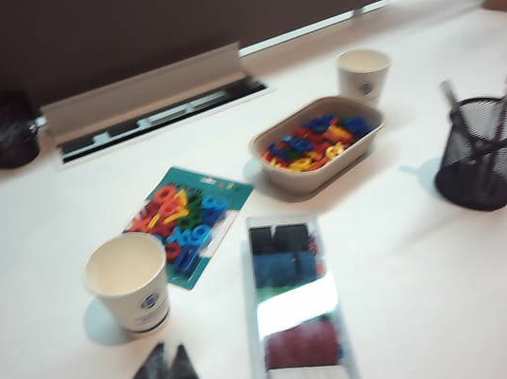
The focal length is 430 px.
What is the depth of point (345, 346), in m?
0.364
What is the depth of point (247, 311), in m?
0.434
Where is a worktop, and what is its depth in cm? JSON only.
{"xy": [23, 341], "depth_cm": 44.1}
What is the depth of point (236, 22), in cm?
80.5
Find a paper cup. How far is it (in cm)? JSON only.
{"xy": [128, 280], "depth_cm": 44.6}
